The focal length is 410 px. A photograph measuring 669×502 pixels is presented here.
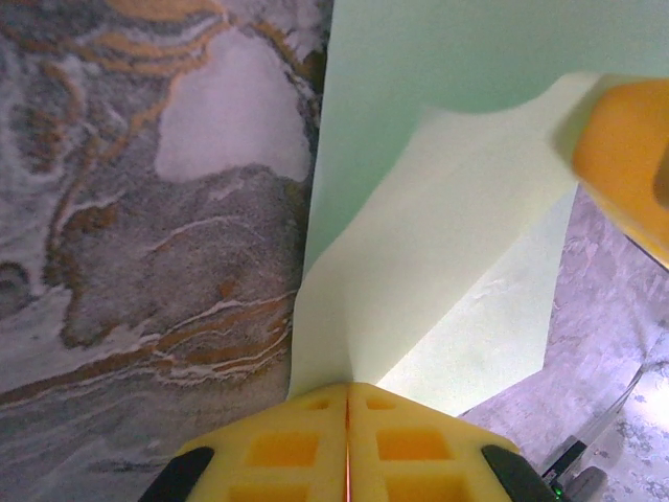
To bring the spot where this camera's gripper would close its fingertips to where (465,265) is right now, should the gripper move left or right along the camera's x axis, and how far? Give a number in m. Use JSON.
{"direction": "right", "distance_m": 0.028}

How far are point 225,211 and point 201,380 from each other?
0.029 m

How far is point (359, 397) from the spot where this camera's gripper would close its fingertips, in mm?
15

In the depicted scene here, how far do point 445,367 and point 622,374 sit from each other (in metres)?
0.431

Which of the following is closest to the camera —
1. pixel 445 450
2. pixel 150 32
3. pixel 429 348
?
pixel 150 32

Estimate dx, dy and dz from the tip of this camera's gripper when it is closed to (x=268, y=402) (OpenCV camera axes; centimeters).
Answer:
(-1.5, -0.6, -1.5)

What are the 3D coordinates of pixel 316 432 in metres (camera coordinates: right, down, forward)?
(-0.004, 0.030, 0.069)

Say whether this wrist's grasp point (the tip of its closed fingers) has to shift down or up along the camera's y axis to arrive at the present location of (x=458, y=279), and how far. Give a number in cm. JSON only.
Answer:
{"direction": "up", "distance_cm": 2.8}

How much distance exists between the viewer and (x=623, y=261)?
0.213 meters

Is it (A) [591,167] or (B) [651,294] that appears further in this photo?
(B) [651,294]

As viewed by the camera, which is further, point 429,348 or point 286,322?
point 429,348

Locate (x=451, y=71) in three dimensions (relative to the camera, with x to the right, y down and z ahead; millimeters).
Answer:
(18, -28, 64)

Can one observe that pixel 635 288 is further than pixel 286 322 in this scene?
Yes

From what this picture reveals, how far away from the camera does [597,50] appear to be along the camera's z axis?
0.081m

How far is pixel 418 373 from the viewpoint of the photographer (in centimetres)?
10.9

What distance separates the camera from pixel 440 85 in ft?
0.211

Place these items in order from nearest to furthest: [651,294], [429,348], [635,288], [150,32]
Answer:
[150,32] < [429,348] < [635,288] < [651,294]

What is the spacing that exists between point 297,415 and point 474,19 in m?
0.072

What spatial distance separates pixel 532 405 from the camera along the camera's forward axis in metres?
0.225

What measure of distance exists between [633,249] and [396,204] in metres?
0.204

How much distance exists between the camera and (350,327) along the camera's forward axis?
0.080 metres

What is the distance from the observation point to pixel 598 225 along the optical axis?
0.522 feet

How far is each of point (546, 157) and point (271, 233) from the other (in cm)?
6.3

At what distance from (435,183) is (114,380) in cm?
5.9

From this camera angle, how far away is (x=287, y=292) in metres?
0.069

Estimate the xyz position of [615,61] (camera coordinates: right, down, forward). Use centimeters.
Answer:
(5.8, -4.0, 8.5)

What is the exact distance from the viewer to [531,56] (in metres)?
0.072
